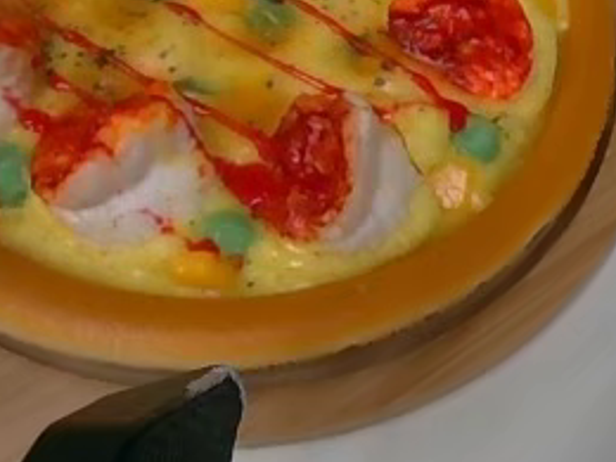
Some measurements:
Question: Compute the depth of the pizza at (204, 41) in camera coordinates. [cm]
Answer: 19.3 cm

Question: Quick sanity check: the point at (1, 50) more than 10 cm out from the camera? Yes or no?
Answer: yes

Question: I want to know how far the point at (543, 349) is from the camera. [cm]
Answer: 19.1 cm

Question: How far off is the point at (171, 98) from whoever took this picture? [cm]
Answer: 17.0 cm

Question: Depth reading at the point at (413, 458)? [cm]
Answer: 18.3 cm

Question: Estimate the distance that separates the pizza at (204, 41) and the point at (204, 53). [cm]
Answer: 0.3 cm

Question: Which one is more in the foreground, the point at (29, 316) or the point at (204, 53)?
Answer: the point at (29, 316)

